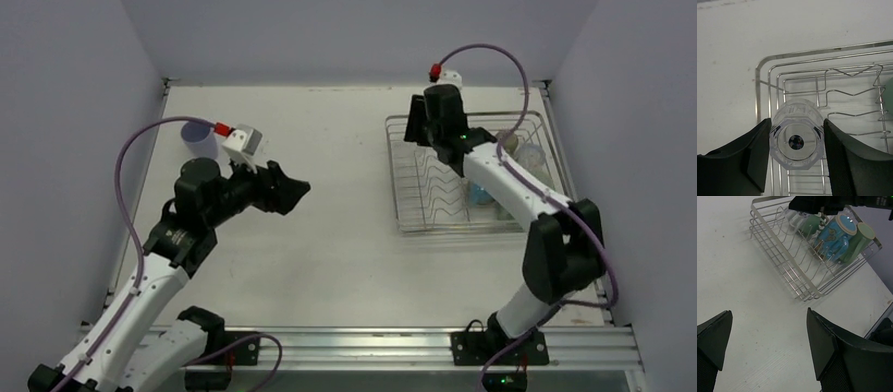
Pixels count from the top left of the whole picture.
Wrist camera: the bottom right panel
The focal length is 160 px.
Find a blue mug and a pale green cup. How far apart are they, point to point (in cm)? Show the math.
Blue mug: at (834, 237), depth ~ 49.1 cm
Pale green cup: at (857, 241), depth ~ 51.8 cm
Gap in the image plane ~ 8.7 cm
Depth gap = 51.8 - 49.1 = 2.7 cm
Total distance = sqrt(gap in the image plane**2 + depth gap**2) = sqrt(8.7**2 + 2.7**2) = 9.1 cm
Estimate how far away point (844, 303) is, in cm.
54.9
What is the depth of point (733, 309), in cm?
38.9
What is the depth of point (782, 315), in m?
0.436
